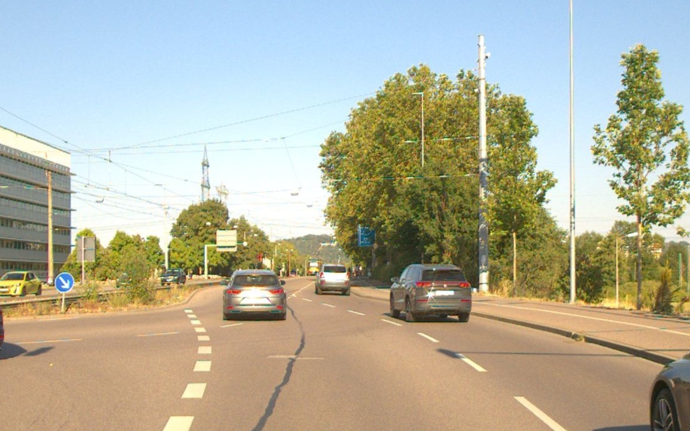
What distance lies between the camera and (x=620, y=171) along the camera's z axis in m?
32.3

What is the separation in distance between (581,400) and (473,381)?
7.32 ft

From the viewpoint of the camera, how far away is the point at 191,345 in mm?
19158

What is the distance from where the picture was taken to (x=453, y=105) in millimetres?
63186

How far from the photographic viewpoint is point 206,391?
40.4 feet

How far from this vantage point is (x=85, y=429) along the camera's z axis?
936cm

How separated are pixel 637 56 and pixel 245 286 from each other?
1519cm

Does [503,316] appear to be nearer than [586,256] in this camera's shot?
Yes

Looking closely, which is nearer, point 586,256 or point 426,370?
point 426,370

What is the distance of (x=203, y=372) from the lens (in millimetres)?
14368

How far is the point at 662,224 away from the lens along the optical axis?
32.4 meters

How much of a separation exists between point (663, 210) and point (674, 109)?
3.16 meters

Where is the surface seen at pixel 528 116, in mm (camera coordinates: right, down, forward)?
(8388, -4295, 44407)

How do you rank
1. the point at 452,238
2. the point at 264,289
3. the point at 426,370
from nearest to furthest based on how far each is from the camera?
the point at 426,370, the point at 264,289, the point at 452,238

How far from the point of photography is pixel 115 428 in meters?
9.35

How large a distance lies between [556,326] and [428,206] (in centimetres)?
3651

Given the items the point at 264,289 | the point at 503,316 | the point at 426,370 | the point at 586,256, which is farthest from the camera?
the point at 586,256

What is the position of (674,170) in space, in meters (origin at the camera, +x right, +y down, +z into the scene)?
(10.77, -1.42, 31.46)

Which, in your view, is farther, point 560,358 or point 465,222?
point 465,222

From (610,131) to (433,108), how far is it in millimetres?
30571

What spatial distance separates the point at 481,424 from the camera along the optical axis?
31.2 feet

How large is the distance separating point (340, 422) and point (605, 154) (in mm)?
23590

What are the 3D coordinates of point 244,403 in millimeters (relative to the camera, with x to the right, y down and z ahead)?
(-1157, 2070, 11060)
